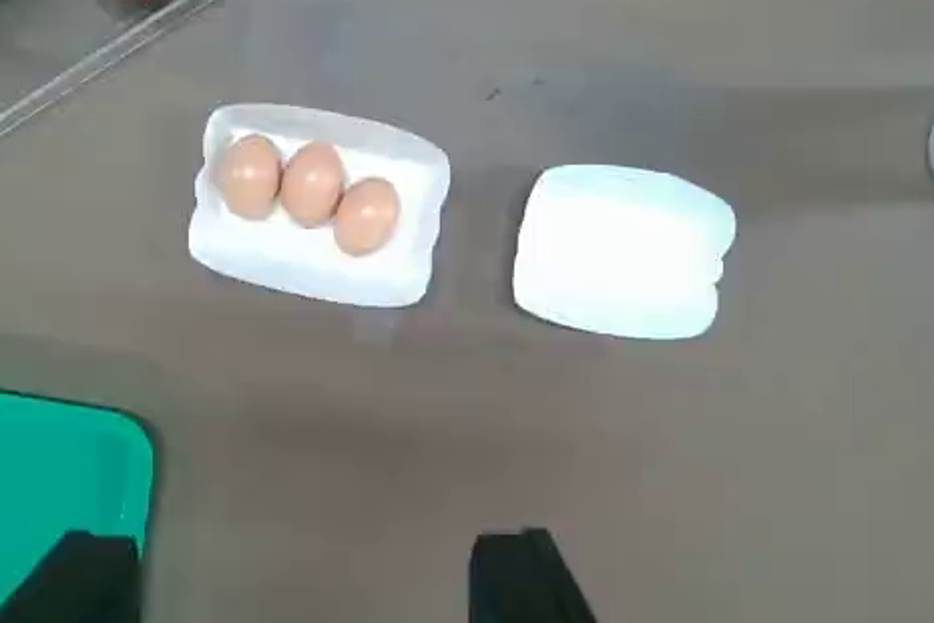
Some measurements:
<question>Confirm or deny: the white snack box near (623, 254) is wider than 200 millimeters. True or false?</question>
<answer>False.</answer>
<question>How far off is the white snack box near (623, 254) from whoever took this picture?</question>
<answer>Around 548 millimeters.</answer>
